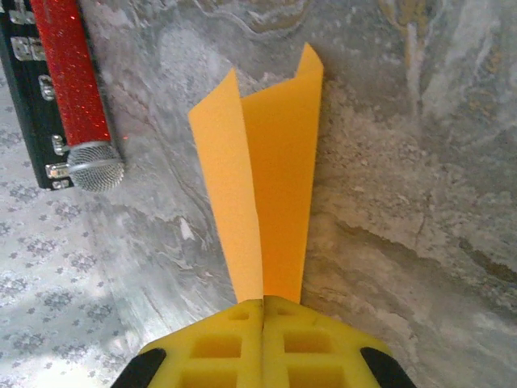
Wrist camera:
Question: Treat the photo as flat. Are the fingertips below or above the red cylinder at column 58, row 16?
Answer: below

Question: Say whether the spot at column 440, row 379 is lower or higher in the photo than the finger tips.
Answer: lower

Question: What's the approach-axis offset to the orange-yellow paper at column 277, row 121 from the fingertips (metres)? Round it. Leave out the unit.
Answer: 0.05

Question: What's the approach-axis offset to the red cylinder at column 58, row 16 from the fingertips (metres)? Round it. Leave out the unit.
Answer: 0.27

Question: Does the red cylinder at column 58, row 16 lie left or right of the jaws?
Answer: left

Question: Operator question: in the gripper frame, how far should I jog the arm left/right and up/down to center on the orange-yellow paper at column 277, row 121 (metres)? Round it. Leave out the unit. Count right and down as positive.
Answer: (0.01, -0.05)

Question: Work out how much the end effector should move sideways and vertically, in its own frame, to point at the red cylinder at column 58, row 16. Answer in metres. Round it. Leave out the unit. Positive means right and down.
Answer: (-0.19, -0.10)

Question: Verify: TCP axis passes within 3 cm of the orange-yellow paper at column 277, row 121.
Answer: nope

